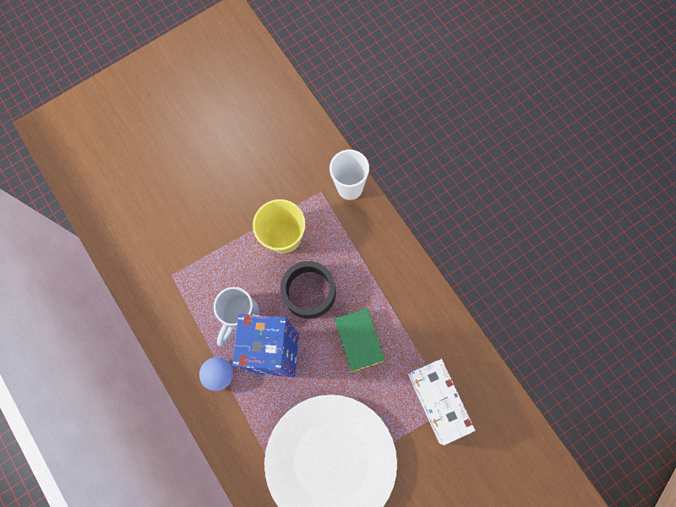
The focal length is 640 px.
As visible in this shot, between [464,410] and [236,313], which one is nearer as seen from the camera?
[464,410]

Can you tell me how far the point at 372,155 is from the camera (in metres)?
2.113

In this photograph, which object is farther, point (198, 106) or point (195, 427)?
point (198, 106)

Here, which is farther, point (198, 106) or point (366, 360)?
point (198, 106)

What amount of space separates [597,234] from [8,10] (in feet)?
7.077

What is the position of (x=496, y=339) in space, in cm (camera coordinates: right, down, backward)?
(48.1, 26.1, -195.9)

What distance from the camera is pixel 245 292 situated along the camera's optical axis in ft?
3.581

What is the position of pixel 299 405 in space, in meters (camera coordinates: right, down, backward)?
(-0.065, 0.258, -1.096)

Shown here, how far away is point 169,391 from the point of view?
1.133 meters

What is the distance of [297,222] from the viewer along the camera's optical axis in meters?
1.167

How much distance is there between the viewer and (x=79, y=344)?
1.317m

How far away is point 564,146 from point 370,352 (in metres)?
1.307

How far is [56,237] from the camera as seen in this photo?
163.1cm

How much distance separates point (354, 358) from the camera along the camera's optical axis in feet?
3.638

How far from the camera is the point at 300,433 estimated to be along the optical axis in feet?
3.611

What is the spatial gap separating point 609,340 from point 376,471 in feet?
3.793

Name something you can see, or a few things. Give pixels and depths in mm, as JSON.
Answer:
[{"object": "cup", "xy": [349, 173], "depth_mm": 1201}, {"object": "box", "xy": [265, 346], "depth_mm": 935}]

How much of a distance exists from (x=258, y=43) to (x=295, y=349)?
0.620 metres
